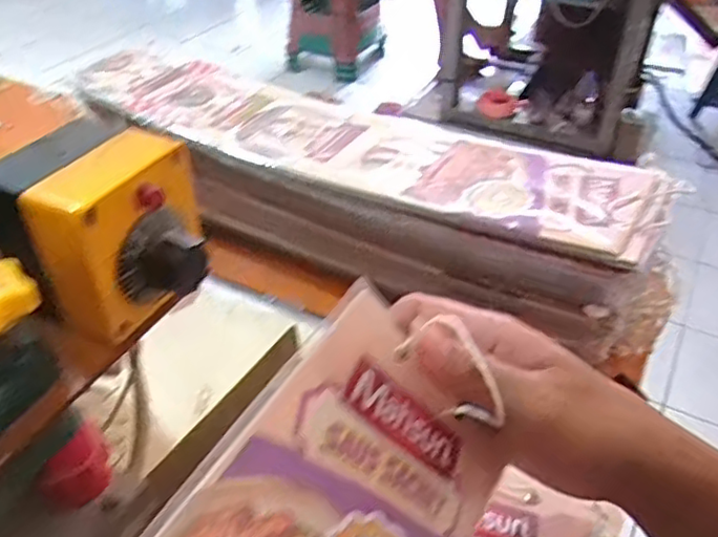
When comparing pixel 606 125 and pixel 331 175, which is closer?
pixel 331 175

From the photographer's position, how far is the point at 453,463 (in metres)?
0.336

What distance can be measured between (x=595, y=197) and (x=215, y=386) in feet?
1.082

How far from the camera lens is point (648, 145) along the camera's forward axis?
2710 millimetres

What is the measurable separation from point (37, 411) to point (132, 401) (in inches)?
4.52

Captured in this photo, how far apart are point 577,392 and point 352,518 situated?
114 millimetres

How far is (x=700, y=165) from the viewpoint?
2.518 meters

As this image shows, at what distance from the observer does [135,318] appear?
1.039 ft

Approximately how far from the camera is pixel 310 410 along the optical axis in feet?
0.981

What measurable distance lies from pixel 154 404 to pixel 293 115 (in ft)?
0.983

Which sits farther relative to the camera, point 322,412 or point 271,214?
point 271,214

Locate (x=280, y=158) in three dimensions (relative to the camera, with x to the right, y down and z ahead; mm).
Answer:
(-70, -98, 601)

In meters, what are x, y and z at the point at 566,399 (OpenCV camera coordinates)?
(0.092, 0.058, 0.298)

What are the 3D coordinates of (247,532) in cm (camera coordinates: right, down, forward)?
(-4.4, 10.4, 26.5)

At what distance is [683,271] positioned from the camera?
182.7 cm

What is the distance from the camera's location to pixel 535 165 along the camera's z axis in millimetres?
553

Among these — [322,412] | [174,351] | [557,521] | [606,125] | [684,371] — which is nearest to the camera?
[322,412]

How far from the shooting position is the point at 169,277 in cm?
31.3

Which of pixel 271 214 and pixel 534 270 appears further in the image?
pixel 271 214

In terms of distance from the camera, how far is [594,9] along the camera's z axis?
2.526 metres

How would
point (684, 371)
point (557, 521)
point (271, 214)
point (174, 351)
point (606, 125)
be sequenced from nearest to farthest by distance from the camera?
point (557, 521) < point (174, 351) < point (271, 214) < point (684, 371) < point (606, 125)

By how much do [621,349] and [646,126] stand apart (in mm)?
2419

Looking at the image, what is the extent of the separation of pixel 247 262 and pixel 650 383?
1462 millimetres
